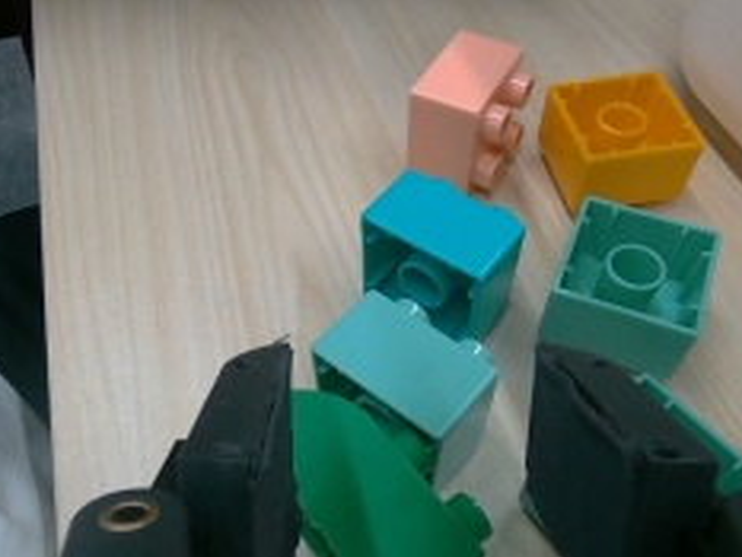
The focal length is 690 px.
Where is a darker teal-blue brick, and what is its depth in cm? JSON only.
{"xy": [444, 246], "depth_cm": 14.7}
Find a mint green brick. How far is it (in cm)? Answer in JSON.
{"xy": [635, 284], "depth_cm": 16.2}
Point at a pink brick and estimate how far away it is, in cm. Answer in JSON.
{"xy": [463, 106], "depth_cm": 17.3}
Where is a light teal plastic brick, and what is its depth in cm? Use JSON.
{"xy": [406, 367], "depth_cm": 13.1}
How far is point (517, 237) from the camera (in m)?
0.149
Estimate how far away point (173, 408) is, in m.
0.163
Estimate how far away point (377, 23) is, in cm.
24.9
